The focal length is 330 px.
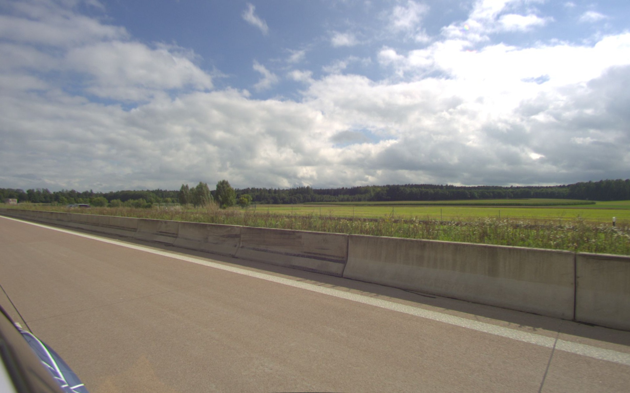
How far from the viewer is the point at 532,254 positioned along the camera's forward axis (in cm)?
441

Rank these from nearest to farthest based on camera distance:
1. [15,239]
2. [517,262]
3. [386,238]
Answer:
[517,262]
[386,238]
[15,239]

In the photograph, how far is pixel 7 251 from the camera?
10.2 m

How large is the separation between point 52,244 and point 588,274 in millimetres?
14806

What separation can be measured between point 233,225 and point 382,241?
4.81 meters

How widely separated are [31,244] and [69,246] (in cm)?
178

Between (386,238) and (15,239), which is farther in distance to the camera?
(15,239)

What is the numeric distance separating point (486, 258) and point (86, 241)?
1372 cm

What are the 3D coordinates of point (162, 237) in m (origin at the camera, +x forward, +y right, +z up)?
(11.63, -5.25, -1.47)

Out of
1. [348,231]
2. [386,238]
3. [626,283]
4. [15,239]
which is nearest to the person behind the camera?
[626,283]

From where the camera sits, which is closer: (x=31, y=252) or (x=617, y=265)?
(x=617, y=265)

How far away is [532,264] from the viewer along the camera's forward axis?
441cm

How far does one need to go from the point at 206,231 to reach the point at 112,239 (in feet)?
20.5

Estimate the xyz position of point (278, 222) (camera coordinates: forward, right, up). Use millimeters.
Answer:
(8844, -867, -724)

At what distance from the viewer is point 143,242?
1203cm

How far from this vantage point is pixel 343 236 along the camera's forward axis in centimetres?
652

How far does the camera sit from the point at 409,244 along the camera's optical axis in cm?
558

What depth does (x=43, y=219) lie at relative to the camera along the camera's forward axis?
2582cm

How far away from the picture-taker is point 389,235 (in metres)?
6.03

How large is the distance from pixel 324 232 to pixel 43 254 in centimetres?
835

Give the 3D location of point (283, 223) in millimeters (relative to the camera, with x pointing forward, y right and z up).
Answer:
(8776, -698, -722)

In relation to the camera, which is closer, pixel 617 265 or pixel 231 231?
pixel 617 265

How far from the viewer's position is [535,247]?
4.45 metres
